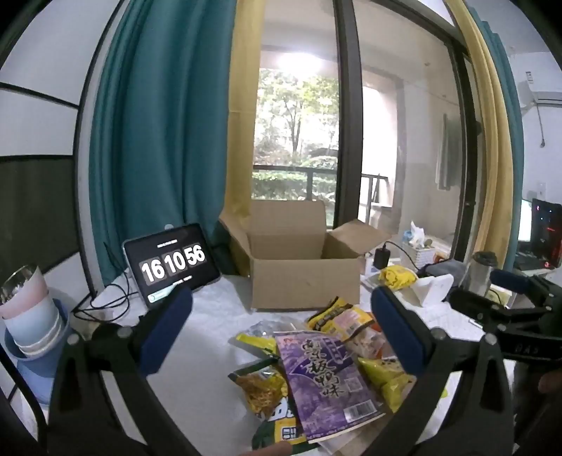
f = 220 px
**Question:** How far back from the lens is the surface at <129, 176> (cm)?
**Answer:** 46.8 cm, roughly.

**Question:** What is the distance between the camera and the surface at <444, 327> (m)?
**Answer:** 0.363 m, roughly.

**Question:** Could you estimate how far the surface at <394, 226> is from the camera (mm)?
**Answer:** The surface at <394, 226> sits about 879 mm away.

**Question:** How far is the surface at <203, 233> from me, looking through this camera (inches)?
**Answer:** The surface at <203, 233> sits about 23.7 in away.

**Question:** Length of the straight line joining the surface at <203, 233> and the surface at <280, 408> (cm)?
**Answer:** I get 50.9 cm.

